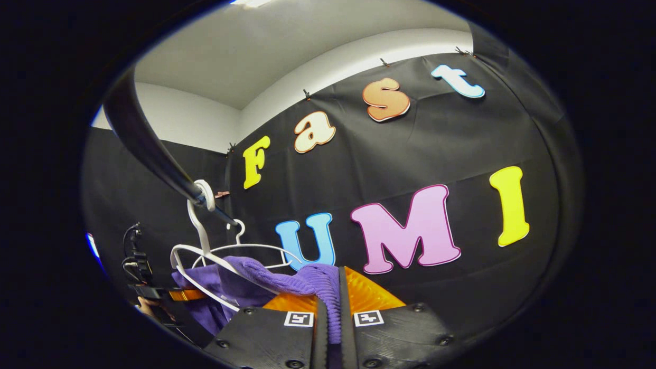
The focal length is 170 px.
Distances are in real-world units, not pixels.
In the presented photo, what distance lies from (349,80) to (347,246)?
2.932 feet

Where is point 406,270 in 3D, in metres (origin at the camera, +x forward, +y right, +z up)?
(0.435, 0.253, -0.311)

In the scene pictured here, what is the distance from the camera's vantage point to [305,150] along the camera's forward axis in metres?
0.76

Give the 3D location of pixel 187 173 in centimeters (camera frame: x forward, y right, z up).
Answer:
(87.3, -97.5, 9.2)

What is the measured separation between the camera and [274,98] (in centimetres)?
151.6

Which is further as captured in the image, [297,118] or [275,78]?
[275,78]

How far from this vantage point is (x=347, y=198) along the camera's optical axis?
601 millimetres

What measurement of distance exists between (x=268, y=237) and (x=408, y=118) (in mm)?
868

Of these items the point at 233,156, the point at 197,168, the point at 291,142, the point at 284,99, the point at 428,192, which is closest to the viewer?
the point at 428,192

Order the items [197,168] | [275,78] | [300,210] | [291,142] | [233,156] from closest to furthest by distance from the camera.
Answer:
[300,210] < [291,142] < [197,168] < [233,156] < [275,78]

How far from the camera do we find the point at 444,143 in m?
0.45

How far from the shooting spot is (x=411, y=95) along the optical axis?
0.54 meters

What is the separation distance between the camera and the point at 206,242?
0.13 meters

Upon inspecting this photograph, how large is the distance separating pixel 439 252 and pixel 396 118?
551 millimetres

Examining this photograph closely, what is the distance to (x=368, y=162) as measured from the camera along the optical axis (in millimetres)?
586

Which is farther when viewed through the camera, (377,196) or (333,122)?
(333,122)

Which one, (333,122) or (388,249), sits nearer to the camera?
(388,249)

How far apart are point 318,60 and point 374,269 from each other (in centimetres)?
209.0

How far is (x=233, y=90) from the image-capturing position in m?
1.57

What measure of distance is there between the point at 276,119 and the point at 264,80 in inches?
50.51

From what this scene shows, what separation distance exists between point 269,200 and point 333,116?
21.84 inches

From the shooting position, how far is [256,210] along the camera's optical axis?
0.86 m

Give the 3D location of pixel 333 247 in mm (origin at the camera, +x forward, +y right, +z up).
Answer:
(590, 18, -265)
